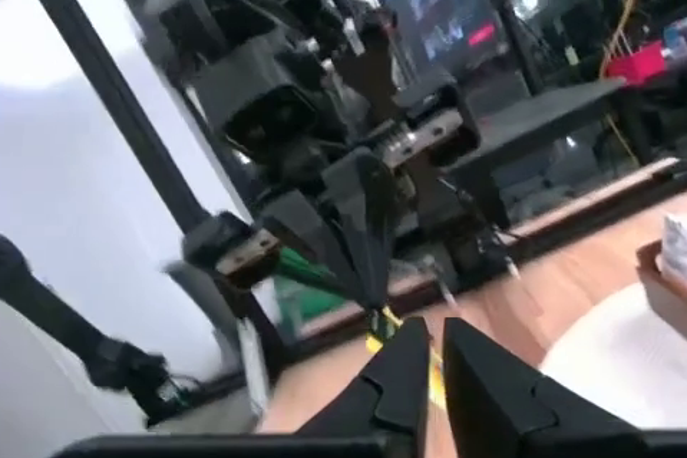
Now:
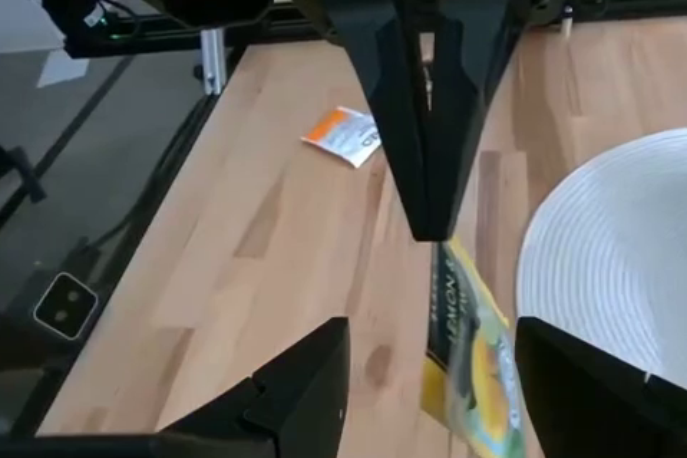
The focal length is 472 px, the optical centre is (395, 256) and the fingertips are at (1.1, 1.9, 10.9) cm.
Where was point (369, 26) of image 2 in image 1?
[291, 202]
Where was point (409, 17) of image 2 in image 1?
[312, 199]
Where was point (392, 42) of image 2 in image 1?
[304, 205]
